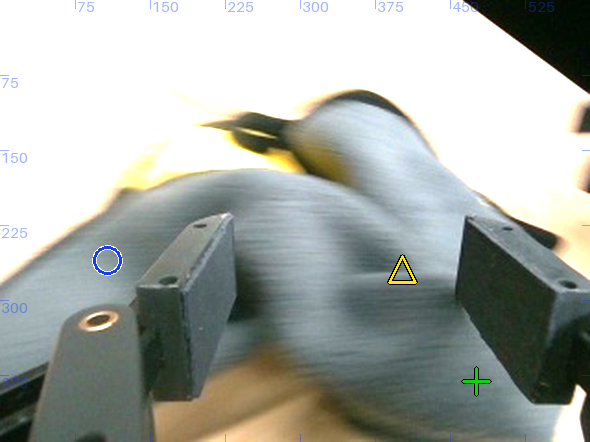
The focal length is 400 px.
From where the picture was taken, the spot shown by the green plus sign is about 9.6cm away.
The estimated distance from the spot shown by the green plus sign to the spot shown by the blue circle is 12.3cm.
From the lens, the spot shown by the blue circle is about 14.3cm away.
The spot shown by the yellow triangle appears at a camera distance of 12.6cm.
